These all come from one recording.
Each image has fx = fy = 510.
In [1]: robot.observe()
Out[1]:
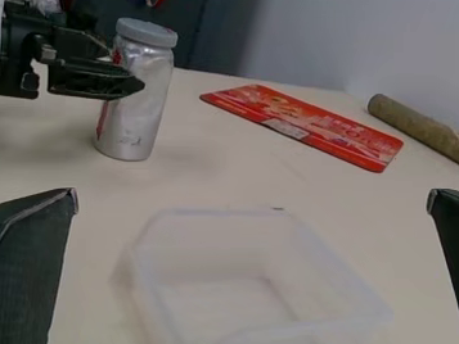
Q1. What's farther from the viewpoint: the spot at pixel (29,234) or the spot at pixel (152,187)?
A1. the spot at pixel (152,187)

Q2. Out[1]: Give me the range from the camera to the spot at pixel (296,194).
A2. 19.3in

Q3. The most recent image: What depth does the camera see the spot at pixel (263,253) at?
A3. 13.5in

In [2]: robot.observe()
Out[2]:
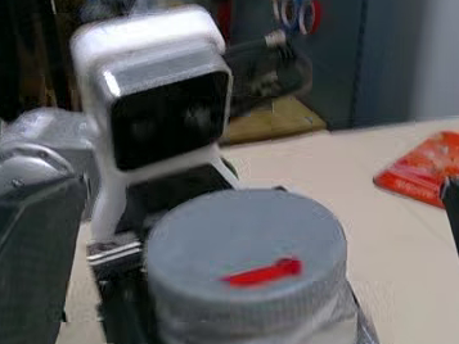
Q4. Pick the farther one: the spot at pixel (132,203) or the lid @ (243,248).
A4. the spot at pixel (132,203)

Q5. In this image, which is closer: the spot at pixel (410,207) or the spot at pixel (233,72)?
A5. the spot at pixel (233,72)

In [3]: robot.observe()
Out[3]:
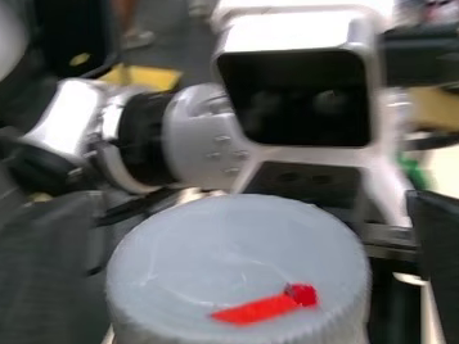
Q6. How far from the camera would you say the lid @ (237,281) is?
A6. 3.2in

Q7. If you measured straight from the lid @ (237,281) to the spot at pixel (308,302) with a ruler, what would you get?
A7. 0.5in

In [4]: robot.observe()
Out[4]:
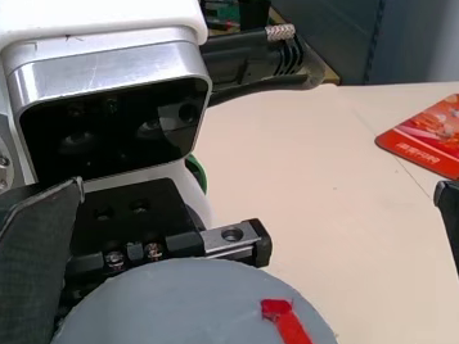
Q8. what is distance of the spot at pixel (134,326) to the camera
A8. 3.4in

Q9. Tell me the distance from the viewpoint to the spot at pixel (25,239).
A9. 2.9in

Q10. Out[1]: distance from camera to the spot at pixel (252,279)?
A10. 13.1in

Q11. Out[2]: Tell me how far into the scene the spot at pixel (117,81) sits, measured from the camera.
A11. 5.8in

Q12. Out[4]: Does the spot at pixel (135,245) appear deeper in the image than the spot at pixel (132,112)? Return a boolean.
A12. true

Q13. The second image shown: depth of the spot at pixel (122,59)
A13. 6.0in

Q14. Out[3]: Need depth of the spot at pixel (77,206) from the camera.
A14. 3.6in

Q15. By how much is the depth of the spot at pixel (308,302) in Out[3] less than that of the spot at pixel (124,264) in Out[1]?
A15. 9.1in

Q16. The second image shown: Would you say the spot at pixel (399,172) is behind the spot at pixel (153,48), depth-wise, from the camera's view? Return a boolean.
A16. true

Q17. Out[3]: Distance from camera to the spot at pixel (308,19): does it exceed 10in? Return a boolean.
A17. false

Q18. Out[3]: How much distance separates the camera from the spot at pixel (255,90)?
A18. 5.6in

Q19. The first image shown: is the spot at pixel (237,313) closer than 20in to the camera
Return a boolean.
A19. true

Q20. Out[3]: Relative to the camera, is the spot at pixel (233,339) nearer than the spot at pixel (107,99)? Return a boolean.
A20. true

